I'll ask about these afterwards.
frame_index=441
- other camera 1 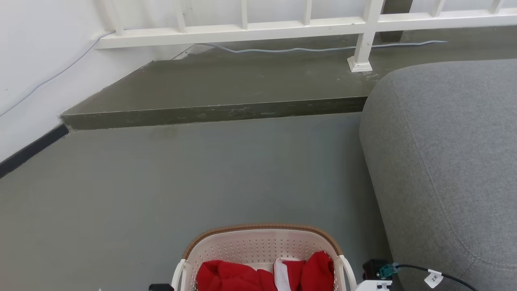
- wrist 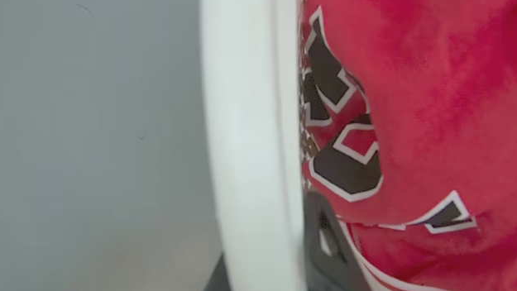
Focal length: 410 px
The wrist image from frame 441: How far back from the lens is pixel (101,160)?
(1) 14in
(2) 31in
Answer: 1
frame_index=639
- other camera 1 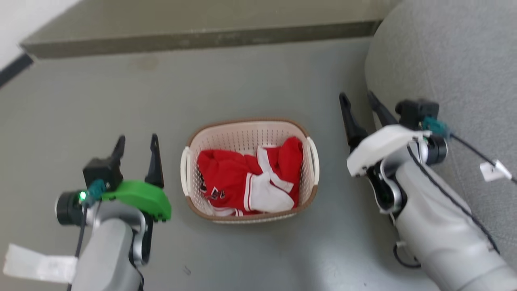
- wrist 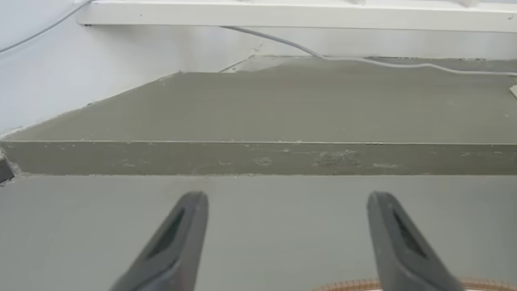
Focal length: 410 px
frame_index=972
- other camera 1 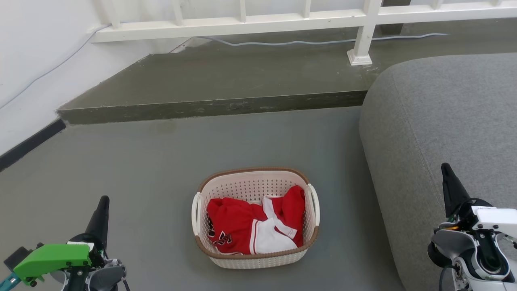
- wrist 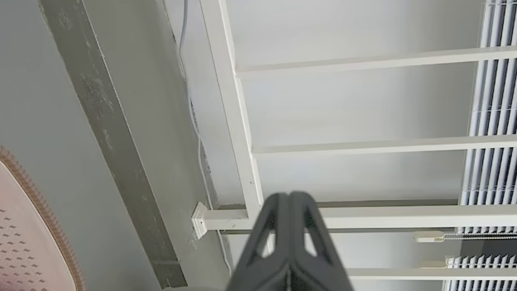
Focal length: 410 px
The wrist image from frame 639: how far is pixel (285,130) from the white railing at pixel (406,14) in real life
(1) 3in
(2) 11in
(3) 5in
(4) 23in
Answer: 2
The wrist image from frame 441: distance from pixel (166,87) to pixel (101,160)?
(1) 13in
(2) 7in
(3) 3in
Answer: 3
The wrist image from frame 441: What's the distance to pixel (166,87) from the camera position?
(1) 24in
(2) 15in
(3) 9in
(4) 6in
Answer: 2
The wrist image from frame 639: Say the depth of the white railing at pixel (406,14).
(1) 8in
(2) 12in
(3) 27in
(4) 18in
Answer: 3
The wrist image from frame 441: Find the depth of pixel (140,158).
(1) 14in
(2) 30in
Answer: 1
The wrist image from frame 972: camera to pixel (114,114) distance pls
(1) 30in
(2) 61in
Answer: 1
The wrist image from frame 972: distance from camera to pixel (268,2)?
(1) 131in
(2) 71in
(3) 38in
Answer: 3
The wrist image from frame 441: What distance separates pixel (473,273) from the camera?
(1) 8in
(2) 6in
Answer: 2
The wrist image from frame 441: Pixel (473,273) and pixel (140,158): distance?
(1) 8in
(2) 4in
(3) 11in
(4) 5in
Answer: 3
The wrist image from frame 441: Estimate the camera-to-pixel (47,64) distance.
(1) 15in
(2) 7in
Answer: 1
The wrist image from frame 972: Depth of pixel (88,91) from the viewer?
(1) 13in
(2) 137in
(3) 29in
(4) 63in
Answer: 3
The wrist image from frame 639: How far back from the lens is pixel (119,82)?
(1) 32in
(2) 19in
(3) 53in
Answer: 1
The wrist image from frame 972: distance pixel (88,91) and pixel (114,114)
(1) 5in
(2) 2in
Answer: 2
